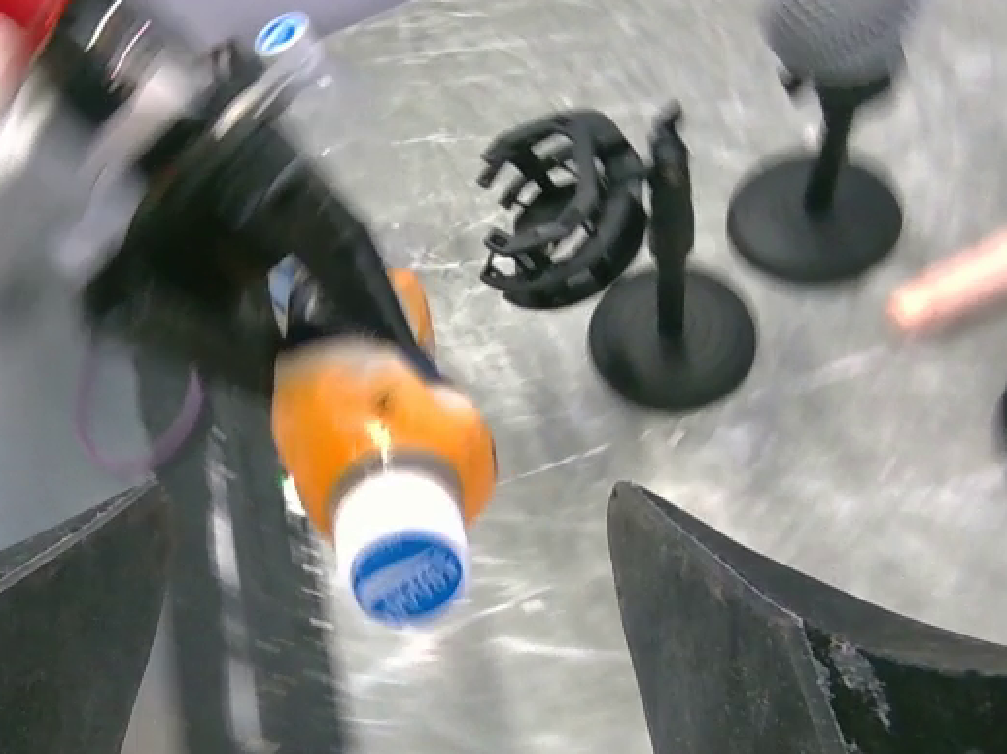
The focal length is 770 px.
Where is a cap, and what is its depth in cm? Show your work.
Pixel: (407, 552)
Opposite edges: (400, 469), (400, 624)
Size in pixels = 624 - 469 = 155 px
Physical size ≈ 3.5 cm
Distance = focal length * physical size / size in pixels = 770 * 3.5 / 155 = 17.4 cm
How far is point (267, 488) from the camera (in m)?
0.563
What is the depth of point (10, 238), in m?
0.129
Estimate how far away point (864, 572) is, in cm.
43.2
